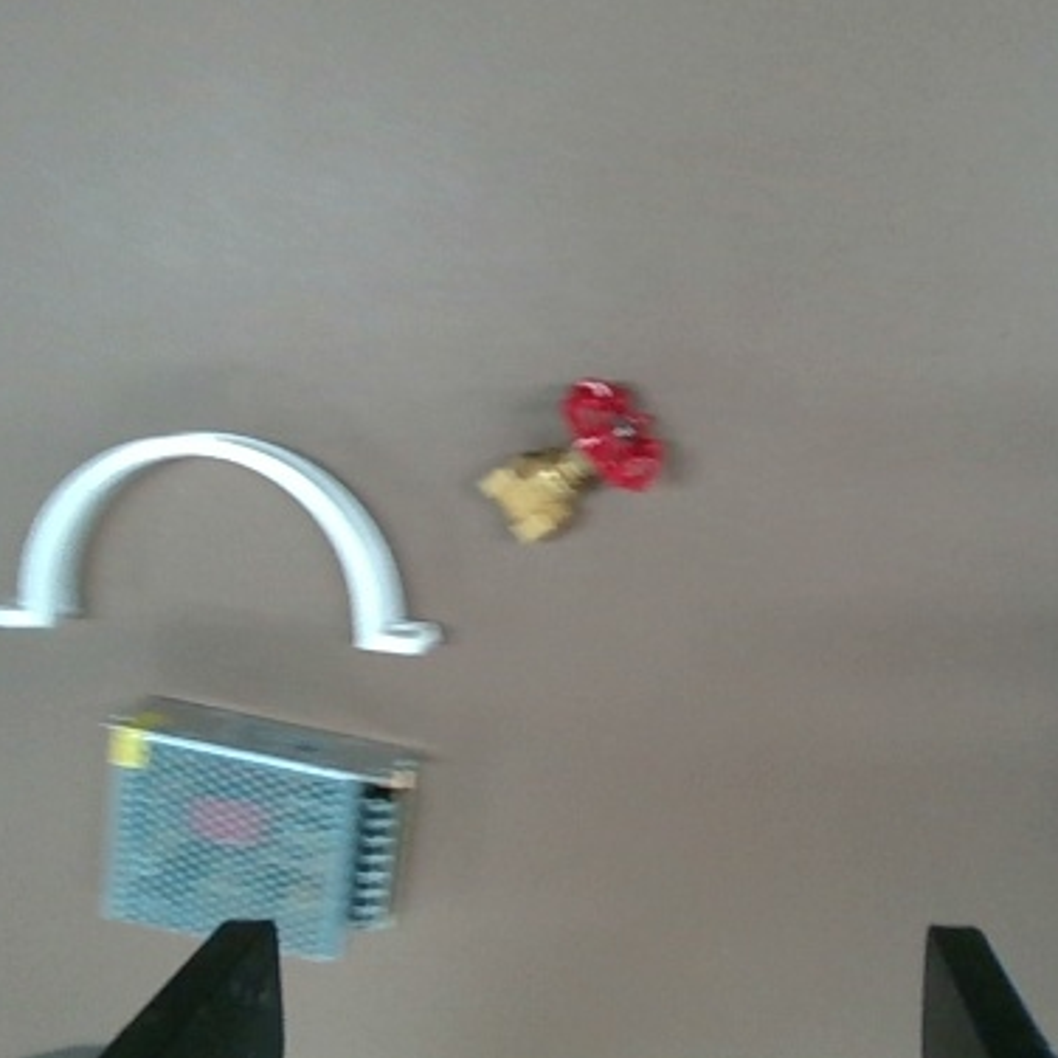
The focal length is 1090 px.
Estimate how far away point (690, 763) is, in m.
0.519
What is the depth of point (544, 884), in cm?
53.7
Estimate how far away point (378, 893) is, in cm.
52.2
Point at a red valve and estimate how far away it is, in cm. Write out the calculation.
Location: (614, 434)
Edges: (575, 388), (654, 479)
Span in pixels = √((654 − 575)² + (479 − 388)²) = 121 px
Physical span ≈ 5.0 cm
Distance from the camera = focal length × physical span ÷ span in pixels = 1090 × 5.0 ÷ 121 = 45.0 cm
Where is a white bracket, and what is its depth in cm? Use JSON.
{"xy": [63, 524], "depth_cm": 48.2}
